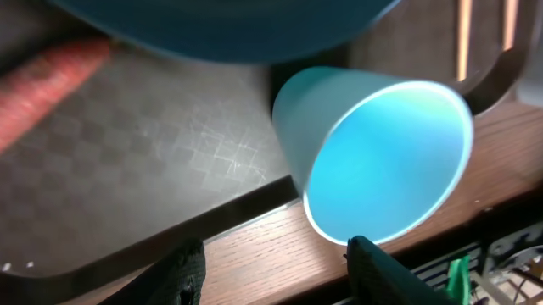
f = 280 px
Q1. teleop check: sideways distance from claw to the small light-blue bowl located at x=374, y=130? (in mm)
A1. 61 right

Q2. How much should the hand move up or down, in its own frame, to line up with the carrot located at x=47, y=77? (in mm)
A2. 49 up

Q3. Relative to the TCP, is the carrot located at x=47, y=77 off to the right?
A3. No

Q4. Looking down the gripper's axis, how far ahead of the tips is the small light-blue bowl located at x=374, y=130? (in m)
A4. 0.083

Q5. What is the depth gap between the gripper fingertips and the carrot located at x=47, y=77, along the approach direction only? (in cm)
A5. 5.2

